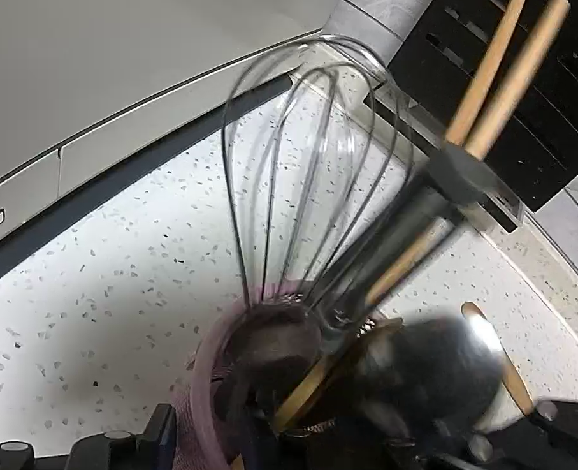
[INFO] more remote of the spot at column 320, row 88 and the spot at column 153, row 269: spot at column 320, row 88
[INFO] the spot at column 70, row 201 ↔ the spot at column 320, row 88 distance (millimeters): 264
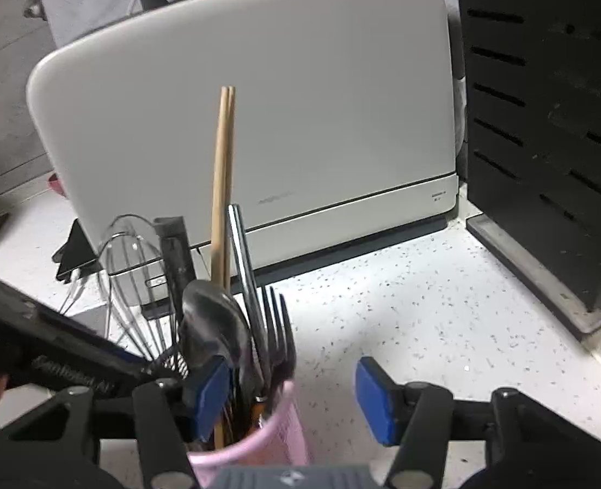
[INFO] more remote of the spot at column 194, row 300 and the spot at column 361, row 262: spot at column 361, row 262
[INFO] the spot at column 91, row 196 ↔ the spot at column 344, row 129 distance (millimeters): 229
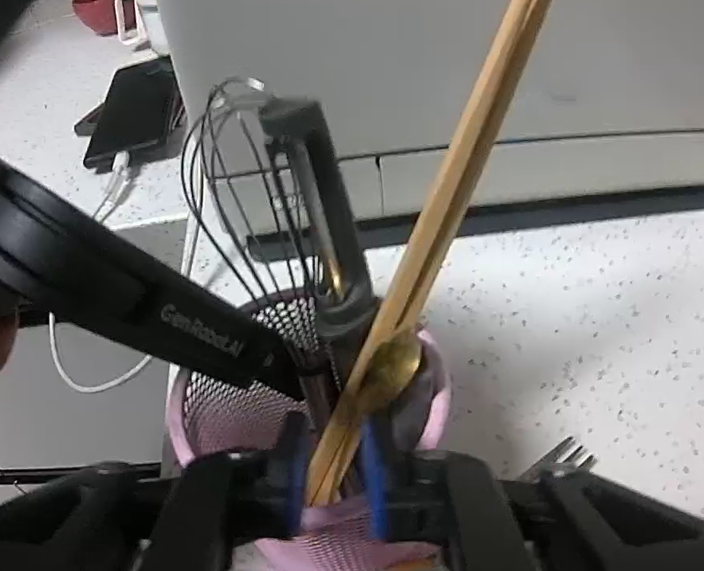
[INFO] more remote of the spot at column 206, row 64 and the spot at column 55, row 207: spot at column 206, row 64
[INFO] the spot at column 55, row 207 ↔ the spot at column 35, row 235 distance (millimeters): 7
